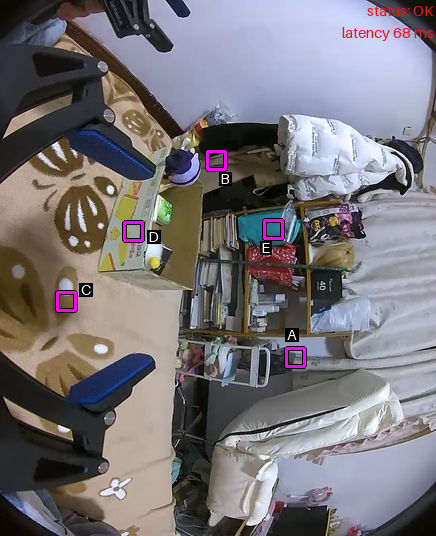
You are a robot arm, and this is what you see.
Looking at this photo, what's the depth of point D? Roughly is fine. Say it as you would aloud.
Two hundred eighty-seven millimetres.
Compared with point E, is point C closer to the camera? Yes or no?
Yes.
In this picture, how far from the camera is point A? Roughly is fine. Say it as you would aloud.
One thousand twenty-eight millimetres.
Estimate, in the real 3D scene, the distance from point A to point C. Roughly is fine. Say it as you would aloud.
One thousand one hundred thirty-three millimetres.
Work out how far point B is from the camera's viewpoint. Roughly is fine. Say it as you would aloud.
One thousand eighty-seven millimetres.
